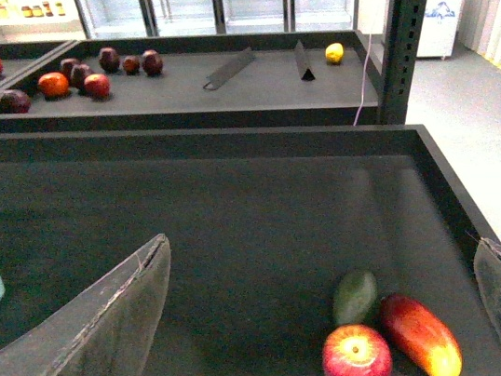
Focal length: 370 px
Could the gripper sweep through the whole left half of the photo and hit the dark green oval fruit at (354, 298)?
No.
If the round red apple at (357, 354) gets towed away from the middle of the image, which side goes last, right or left?
Left.
